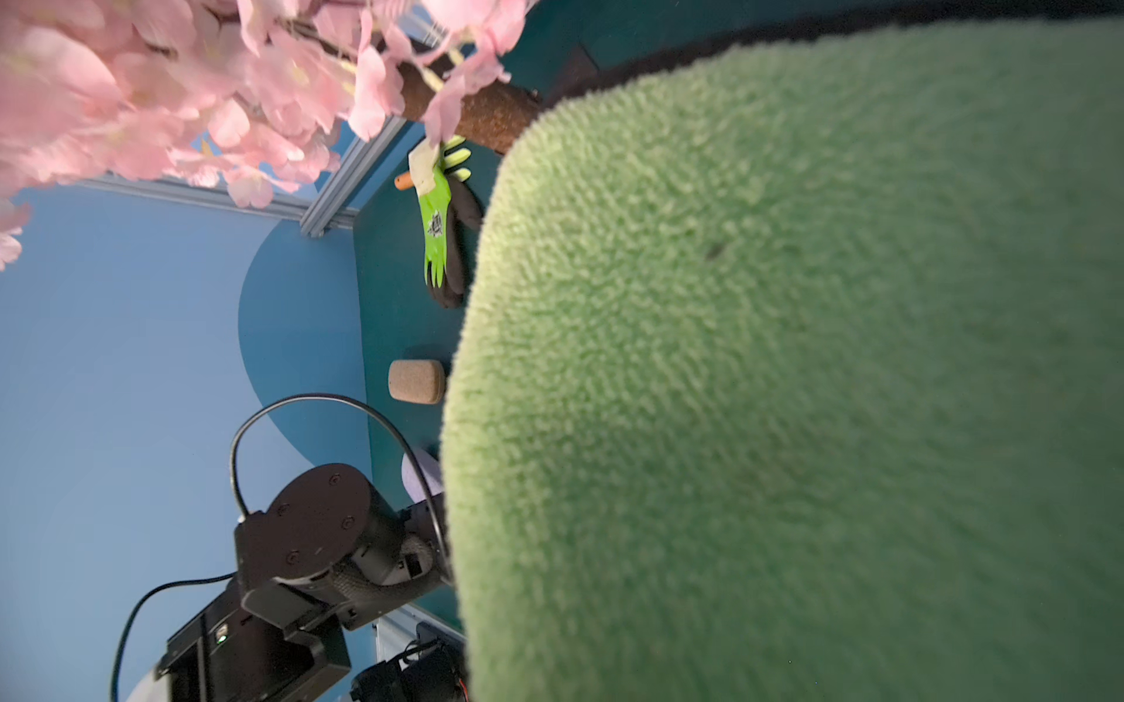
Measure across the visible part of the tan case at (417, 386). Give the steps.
True size ~ 6.5 cm
Opposite edges: (417, 359), (417, 403)
Apparent size = 403 - 359 = 44 px
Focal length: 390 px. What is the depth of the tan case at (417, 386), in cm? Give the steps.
Depth = focal length * true size / apparent size = 390 * 6.5 / 44 = 57.6 cm
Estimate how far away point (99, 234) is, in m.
0.66
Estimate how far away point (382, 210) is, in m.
0.80
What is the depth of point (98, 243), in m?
0.65
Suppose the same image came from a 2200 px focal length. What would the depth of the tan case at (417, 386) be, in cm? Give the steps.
Depth = focal length * true size / apparent size = 2200 * 6.5 / 44 = 325.0 cm
